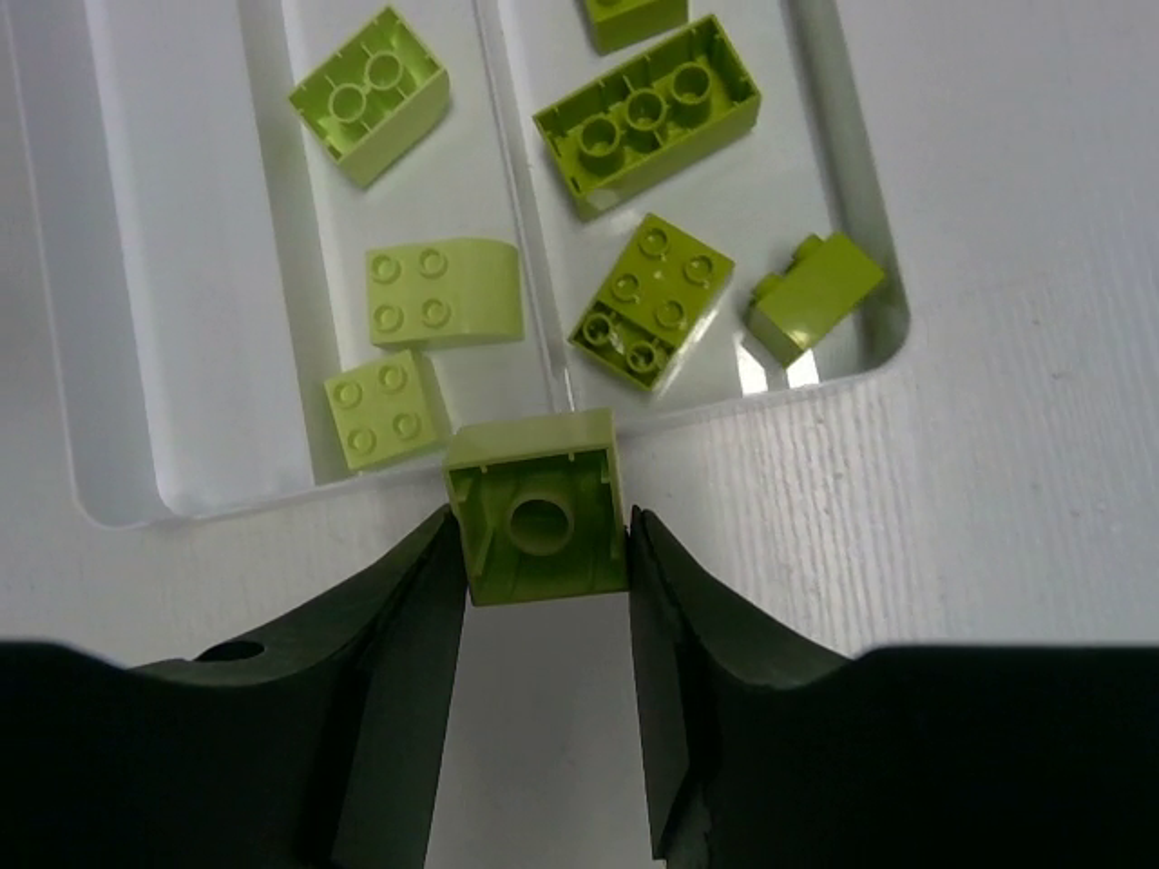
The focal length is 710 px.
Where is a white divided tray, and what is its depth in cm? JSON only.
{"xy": [207, 236], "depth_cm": 26.3}
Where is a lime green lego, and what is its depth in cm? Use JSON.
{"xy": [375, 98], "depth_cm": 23.6}
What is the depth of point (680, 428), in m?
0.24
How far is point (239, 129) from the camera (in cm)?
26.3
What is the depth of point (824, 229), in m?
0.23
